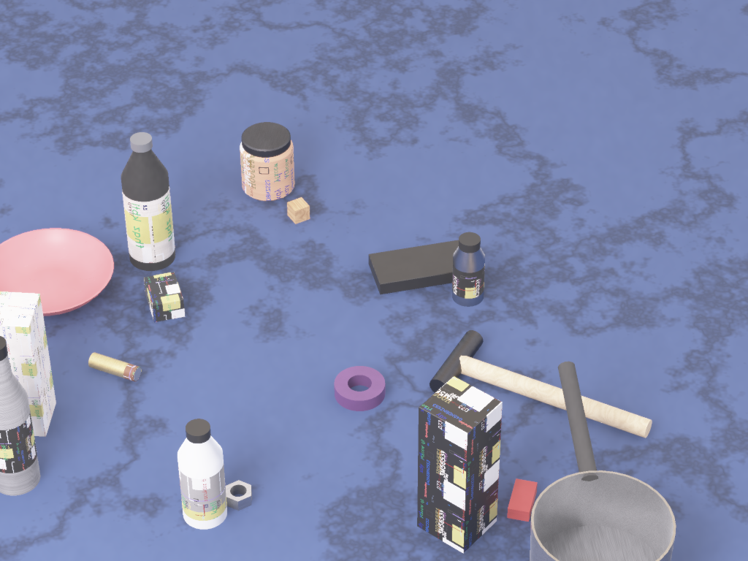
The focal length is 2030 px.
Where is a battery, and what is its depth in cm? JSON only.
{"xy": [115, 367], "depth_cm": 270.9}
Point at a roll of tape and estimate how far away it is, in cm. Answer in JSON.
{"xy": [359, 379], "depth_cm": 269.8}
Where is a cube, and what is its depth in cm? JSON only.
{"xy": [298, 210], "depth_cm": 295.7}
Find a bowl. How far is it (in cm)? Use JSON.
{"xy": [55, 267], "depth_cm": 289.0}
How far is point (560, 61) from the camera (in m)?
3.29
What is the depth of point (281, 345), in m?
2.77
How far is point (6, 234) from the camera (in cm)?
295.6
